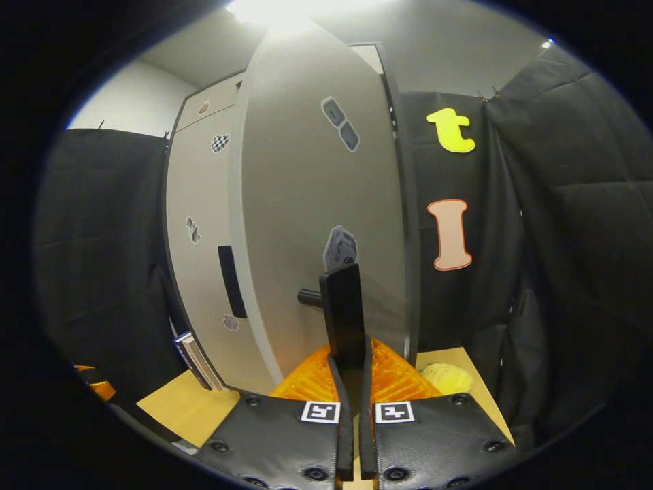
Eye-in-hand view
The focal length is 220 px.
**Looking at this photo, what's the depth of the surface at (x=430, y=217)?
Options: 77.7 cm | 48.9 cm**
77.7 cm

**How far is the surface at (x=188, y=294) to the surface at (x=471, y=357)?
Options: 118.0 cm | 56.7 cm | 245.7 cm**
118.0 cm

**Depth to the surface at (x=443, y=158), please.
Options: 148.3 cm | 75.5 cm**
75.5 cm

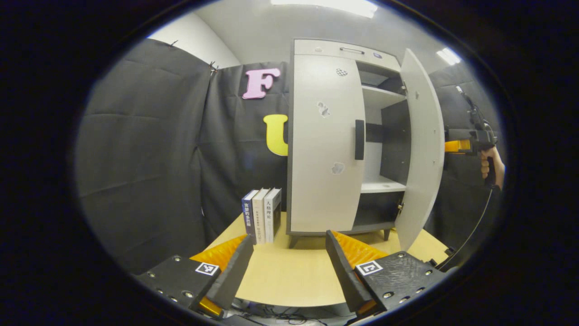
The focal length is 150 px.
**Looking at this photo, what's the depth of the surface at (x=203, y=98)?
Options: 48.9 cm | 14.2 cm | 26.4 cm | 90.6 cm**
90.6 cm

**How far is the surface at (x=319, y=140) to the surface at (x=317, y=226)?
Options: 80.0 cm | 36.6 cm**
36.6 cm

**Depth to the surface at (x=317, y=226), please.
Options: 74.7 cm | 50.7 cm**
50.7 cm

